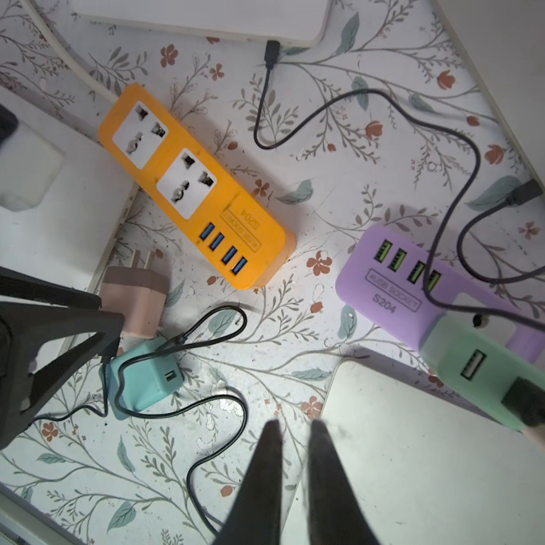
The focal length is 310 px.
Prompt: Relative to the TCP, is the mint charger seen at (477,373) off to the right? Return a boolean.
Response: True

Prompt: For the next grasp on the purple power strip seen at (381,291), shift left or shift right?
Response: Right!

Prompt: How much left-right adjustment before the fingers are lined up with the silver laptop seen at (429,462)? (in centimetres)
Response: 8.4 centimetres right, more or less.

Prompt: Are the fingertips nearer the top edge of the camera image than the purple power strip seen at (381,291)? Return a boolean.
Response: False.

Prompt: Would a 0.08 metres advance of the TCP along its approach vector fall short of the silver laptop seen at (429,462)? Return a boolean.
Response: False

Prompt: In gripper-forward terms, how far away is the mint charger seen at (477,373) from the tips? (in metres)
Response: Around 0.034 metres to go.

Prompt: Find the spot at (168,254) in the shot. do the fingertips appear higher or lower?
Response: The fingertips are lower in the shot.

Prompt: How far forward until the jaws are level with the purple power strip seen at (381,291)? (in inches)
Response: I'd say 3.7 inches.

